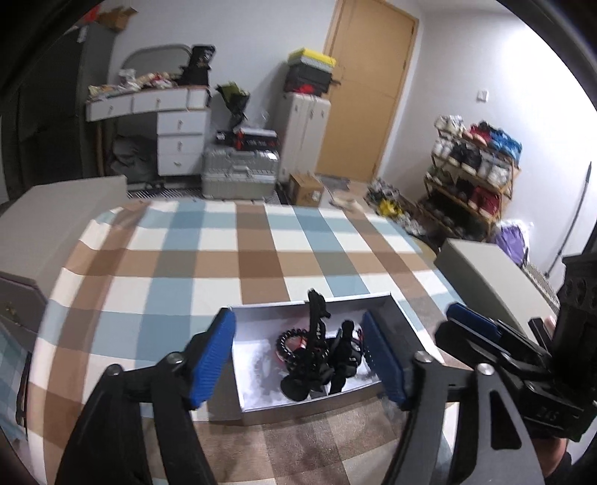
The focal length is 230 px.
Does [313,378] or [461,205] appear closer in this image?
[313,378]

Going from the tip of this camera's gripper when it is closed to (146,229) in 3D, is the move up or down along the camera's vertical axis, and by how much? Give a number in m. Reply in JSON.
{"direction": "up", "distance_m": 0.081}

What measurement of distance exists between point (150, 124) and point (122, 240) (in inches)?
68.97

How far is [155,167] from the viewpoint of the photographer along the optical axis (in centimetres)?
139.5

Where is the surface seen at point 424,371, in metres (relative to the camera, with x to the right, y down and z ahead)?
(0.043, 0.040, 0.064)

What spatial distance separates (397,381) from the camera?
6.5 centimetres

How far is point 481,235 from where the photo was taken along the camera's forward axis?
1.149m

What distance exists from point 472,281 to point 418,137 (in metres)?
1.975

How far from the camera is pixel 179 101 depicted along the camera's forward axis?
3.490 ft

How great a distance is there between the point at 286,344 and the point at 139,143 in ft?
6.270

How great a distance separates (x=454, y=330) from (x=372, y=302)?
0.143 metres

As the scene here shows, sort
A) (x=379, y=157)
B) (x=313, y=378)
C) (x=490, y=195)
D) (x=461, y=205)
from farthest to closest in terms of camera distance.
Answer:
(x=379, y=157), (x=461, y=205), (x=490, y=195), (x=313, y=378)

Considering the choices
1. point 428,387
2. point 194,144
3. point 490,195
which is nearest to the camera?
point 428,387

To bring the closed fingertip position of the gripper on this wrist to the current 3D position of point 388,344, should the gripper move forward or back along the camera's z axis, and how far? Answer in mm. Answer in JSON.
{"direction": "back", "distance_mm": 49}

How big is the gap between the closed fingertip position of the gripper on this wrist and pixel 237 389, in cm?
7.3

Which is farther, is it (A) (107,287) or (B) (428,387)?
(A) (107,287)

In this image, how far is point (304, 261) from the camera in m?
0.371

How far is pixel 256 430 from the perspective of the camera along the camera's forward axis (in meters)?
0.160

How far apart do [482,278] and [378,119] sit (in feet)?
7.082

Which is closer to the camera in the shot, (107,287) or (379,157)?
(107,287)

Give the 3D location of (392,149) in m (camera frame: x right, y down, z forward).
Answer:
(1.009, -1.141, 2.157)

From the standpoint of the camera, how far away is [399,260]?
0.433 m

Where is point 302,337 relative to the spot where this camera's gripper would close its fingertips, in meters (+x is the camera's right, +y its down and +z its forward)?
(0.003, 0.048, 0.089)

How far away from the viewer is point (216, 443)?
0.140 metres

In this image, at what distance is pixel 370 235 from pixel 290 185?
45.23 inches

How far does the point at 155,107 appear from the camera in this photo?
3.355ft

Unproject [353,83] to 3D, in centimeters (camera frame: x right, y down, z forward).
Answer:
(50.8, -158.9, 165.2)
